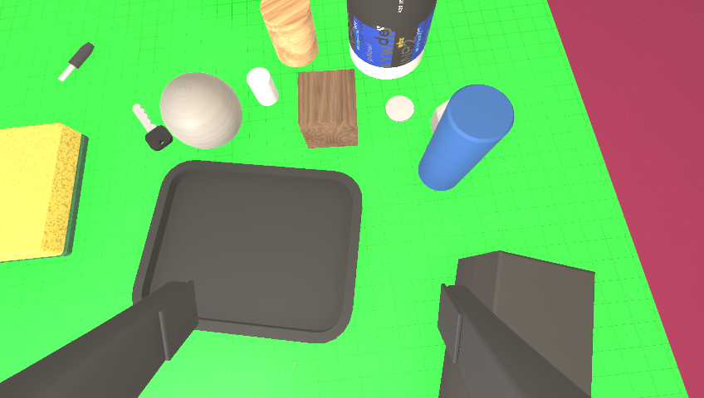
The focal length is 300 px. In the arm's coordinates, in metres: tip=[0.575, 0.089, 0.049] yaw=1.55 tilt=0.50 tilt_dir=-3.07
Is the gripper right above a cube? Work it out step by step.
Cube: pixel (328, 108)
Spot straight below the gripper: (342, 290)
Offset right in the picture ≈ -0.011 m
Offset up in the picture ≈ 0.126 m
Picture right, in the arm's axes = (cos(yaw), sin(yaw)) = (cos(1.55), sin(1.55)) = (0.021, 1.000)
Picture up, in the arm's axes = (-sin(yaw), cos(yaw)) = (-1.000, 0.021)
Move = offset right × picture right + offset up × picture up = -0.011 × (0.021, 1.000) + 0.126 × (-1.000, 0.021) = (-0.126, -0.008) m
Target = tip + move = (0.575, 0.089) + (-0.126, -0.008) = (0.449, 0.081) m
Length of the move = √((-0.126)² + (-0.008)²) = 0.126 m
Lined up (within 0.02 m)? 0.126 ≥ 0.02, so no
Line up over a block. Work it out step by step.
Block: pixel (532, 312)
Spot straight below the gripper: (342, 290)
Offset right in the picture ≈ 0.097 m
Offset up in the picture ≈ -0.006 m
Picture right, in the arm's axes = (cos(yaw), sin(yaw)) = (cos(1.55), sin(1.55)) = (0.021, 1.000)
Picture up, in the arm's axes = (-sin(yaw), cos(yaw)) = (-1.000, 0.021)
Move = offset right × picture right + offset up × picture up = 0.097 × (0.021, 1.000) + (-0.006) × (-1.000, 0.021) = (0.008, 0.097) m
Target = tip + move = (0.575, 0.089) + (0.008, 0.097) = (0.583, 0.186) m
Length of the move = √(0.008² + 0.097²) = 0.097 m
Already lined up (within 0.02 m)? 0.097 ≥ 0.02, so no
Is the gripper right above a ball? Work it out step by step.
Ball: pixel (201, 110)
Spot straight below the gripper: (342, 290)
Offset right in the picture ≈ -0.097 m
Offset up in the picture ≈ 0.119 m
Picture right, in the arm's axes = (cos(yaw), sin(yaw)) = (cos(1.55), sin(1.55)) = (0.021, 1.000)
Picture up, in the arm's axes = (-sin(yaw), cos(yaw)) = (-1.000, 0.021)
Move = offset right × picture right + offset up × picture up = -0.097 × (0.021, 1.000) + 0.119 × (-1.000, 0.021) = (-0.121, -0.095) m
Target = tip + move = (0.575, 0.089) + (-0.121, -0.095) = (0.454, -0.006) m
Length of the move = √((-0.121)² + (-0.095)²) = 0.154 m
Lined up (within 0.02 m)? 0.154 ≥ 0.02, so no
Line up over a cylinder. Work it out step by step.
Cylinder: pixel (465, 135)
Spot straight below the gripper: (342, 290)
Offset right in the picture ≈ 0.066 m
Offset up in the picture ≈ 0.079 m
Picture right, in the arm's axes = (cos(yaw), sin(yaw)) = (cos(1.55), sin(1.55)) = (0.021, 1.000)
Picture up, in the arm's axes = (-sin(yaw), cos(yaw)) = (-1.000, 0.021)
Move = offset right × picture right + offset up × picture up = 0.066 × (0.021, 1.000) + 0.079 × (-1.000, 0.021) = (-0.078, 0.068) m
Target = tip + move = (0.575, 0.089) + (-0.078, 0.068) = (0.497, 0.157) m
Length of the move = √((-0.078)² + 0.068²) = 0.103 m
Already lined up (within 0.02 m)? 0.103 ≥ 0.02, so no
